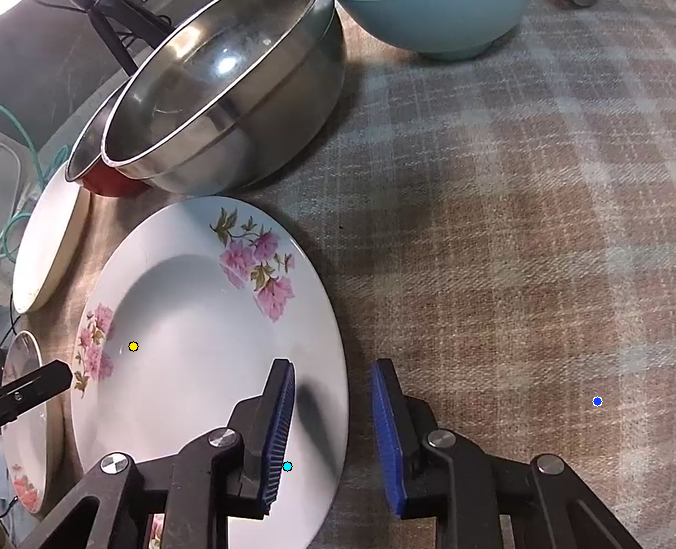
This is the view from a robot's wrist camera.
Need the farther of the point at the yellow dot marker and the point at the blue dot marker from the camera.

the point at the yellow dot marker

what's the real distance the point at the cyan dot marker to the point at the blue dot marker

0.12 meters

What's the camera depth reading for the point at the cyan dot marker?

0.12 meters

